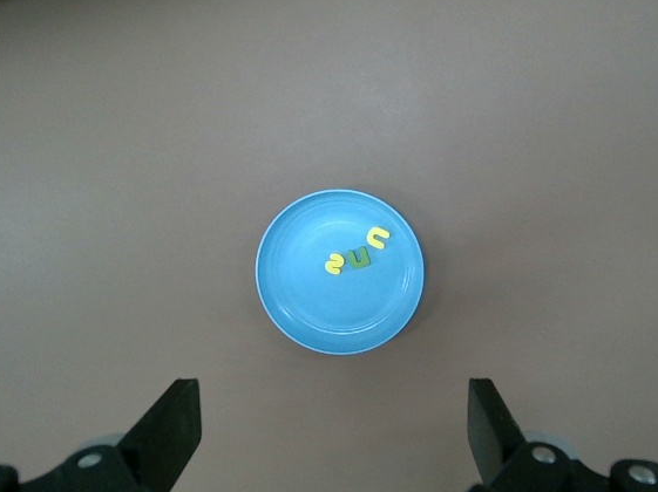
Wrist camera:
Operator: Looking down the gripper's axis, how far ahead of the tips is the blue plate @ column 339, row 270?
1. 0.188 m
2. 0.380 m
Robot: 2
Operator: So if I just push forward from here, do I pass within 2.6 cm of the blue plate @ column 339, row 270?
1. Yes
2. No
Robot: 2
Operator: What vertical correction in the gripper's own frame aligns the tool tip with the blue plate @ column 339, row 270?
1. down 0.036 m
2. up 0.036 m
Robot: 1
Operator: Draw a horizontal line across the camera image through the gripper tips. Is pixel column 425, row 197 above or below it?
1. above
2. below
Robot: 1
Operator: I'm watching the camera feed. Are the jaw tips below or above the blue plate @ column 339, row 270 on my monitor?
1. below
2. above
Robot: 1
